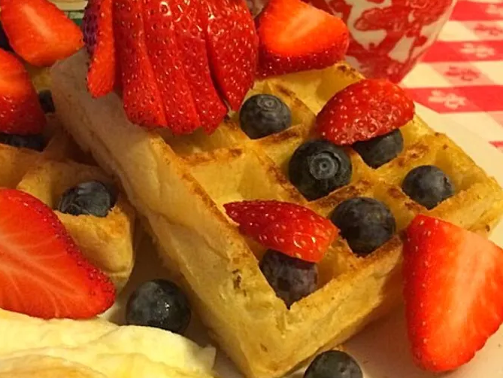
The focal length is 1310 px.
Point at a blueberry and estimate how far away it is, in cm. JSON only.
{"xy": [159, 306], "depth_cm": 35.3}
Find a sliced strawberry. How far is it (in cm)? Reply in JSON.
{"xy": [167, 44], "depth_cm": 36.0}
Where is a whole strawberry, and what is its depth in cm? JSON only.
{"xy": [169, 34], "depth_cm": 35.9}
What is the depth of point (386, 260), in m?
0.35
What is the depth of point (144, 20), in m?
0.36
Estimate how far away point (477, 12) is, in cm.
57.7
